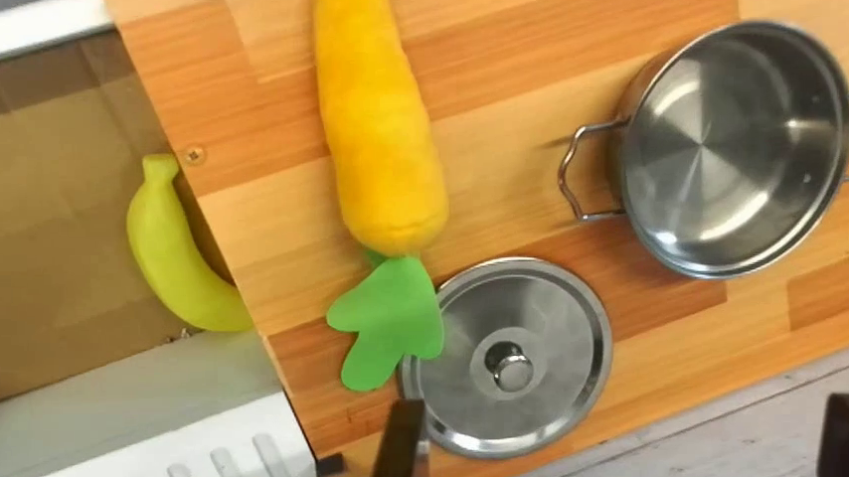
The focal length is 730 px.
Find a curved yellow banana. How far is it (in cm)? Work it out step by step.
Pixel: (185, 259)
Endpoints: (142, 182), (213, 331)
Span in pixels = sqrt((213 - 142)**2 + (331 - 182)**2) = 165 px
Real span ~ 7.7 cm
Distance = focal length * real span / span in pixels = 730 * 7.7 / 165 = 34.1 cm
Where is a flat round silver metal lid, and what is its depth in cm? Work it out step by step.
Pixel: (518, 334)
Endpoints: (492, 459), (543, 261)
Span in pixels = sqrt((543 - 492)**2 + (459 - 261)**2) = 204 px
Real span ~ 9.4 cm
Distance = focal length * real span / span in pixels = 730 * 9.4 / 204 = 33.6 cm
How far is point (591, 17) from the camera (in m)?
0.29
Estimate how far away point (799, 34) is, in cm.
26.3
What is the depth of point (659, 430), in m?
0.35
